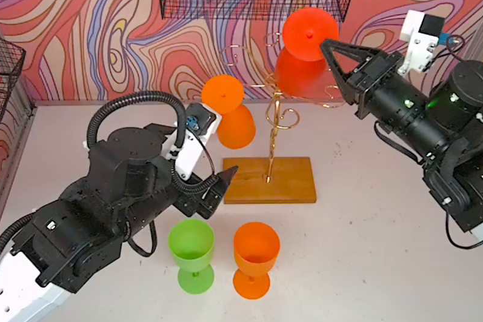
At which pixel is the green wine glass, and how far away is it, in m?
(193, 239), 0.837 m
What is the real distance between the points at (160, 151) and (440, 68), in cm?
103.5
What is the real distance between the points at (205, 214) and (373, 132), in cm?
23.9
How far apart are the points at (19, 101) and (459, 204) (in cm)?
111.9
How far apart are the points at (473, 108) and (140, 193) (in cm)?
34.6
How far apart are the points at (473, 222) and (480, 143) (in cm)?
8.5
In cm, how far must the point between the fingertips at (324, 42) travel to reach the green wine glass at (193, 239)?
44.0
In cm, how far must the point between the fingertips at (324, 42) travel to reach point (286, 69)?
13.4
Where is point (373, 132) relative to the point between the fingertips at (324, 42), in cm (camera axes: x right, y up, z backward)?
4.8, -12.1, 4.8
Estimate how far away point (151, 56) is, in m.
1.174
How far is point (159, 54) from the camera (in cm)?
116.7
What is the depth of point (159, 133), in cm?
58.4
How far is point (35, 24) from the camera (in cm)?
108.5
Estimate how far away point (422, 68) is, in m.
0.553
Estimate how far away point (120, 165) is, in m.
0.432
